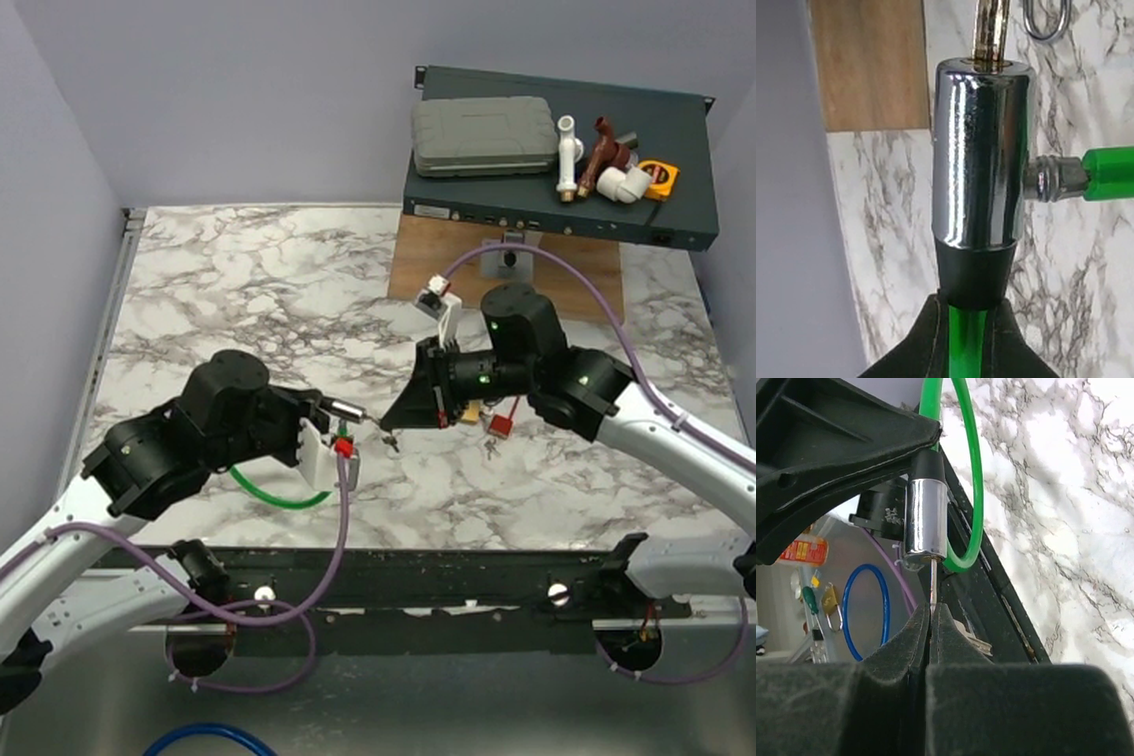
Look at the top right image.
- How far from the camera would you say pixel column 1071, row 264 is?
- 44.1 centimetres
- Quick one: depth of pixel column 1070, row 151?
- 42.7 centimetres
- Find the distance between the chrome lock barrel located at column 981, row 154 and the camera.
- 11.3 centimetres
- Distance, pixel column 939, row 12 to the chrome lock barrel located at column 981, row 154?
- 45.2 centimetres
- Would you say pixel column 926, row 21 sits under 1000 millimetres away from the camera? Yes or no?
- yes
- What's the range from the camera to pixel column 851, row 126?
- 67.9 centimetres
